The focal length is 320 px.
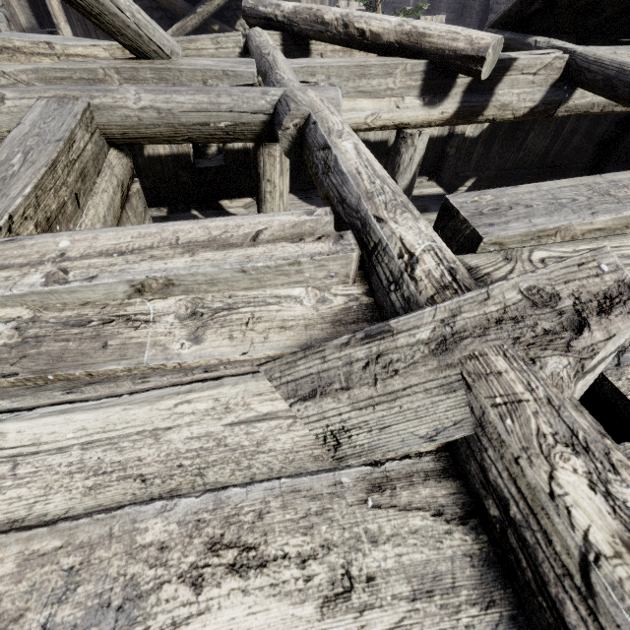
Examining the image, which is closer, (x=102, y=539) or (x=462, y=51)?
(x=102, y=539)

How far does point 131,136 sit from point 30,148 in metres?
1.01

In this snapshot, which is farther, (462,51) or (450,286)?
(462,51)

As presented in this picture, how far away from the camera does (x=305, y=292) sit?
4.46 feet

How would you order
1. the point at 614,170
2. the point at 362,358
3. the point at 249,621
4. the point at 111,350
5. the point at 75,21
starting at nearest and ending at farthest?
the point at 249,621 → the point at 362,358 → the point at 111,350 → the point at 614,170 → the point at 75,21

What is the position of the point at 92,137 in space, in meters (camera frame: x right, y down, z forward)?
(-1.82, -1.45, 2.57)

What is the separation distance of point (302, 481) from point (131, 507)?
446 mm

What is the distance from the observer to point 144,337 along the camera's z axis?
46.6 inches

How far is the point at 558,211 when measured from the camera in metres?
1.53

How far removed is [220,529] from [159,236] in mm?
1176

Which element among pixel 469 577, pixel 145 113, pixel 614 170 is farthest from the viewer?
pixel 614 170

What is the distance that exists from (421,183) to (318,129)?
669 centimetres

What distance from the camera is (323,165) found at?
2.06 metres

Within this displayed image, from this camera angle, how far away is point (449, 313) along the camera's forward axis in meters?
1.02

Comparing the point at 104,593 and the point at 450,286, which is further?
the point at 450,286

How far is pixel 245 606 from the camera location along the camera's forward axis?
0.70m

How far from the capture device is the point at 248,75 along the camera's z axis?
388 centimetres

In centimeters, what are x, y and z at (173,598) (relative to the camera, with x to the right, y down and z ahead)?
(-32, 63, 70)

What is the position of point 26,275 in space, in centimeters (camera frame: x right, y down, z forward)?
(-115, -16, 126)

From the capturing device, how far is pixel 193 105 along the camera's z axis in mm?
2768

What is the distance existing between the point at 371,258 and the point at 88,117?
2.74 metres

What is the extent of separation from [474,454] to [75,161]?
291 cm

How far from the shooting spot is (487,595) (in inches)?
28.4
